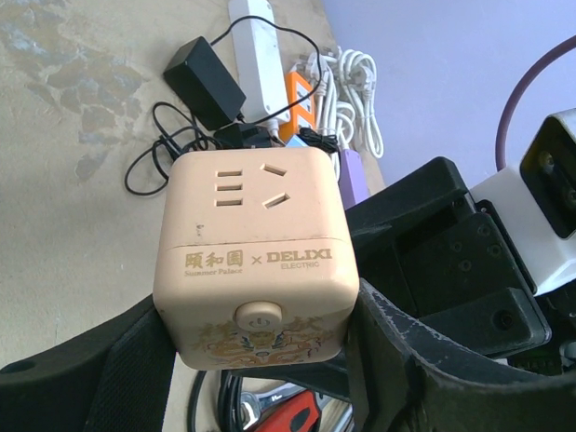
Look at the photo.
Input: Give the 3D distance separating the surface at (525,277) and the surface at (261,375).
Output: 12.4cm
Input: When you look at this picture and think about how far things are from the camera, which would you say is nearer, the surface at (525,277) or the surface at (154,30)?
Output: the surface at (525,277)
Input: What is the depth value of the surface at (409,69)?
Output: 73.6cm
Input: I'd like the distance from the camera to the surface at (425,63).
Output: 72.0cm
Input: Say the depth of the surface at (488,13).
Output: 65.0cm
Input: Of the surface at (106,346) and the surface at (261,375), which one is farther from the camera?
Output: the surface at (261,375)
